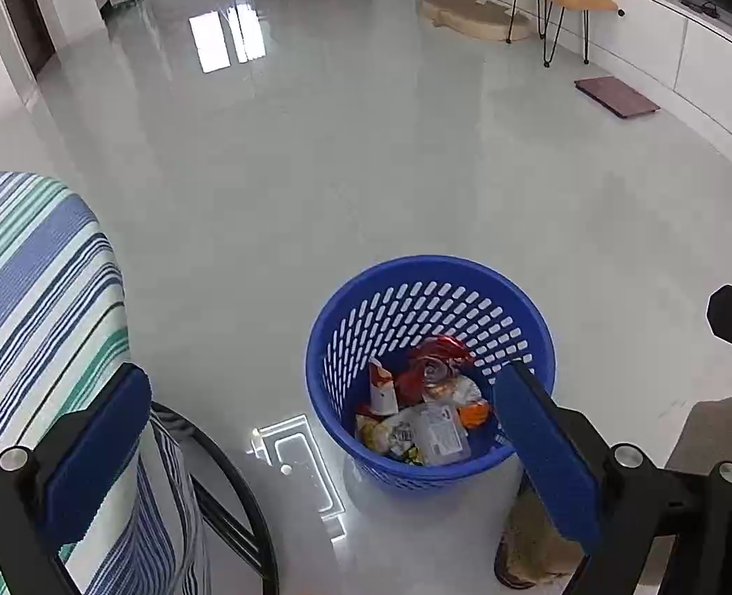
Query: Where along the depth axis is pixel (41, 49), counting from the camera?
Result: Approximately 83.6 inches.
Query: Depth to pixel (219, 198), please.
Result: Looks like 38.9 inches.
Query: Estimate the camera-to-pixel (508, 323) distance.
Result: It's 19.1 inches away.
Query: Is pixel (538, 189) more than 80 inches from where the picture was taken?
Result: No.
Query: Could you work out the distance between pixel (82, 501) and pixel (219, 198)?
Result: Looks like 39.9 inches.
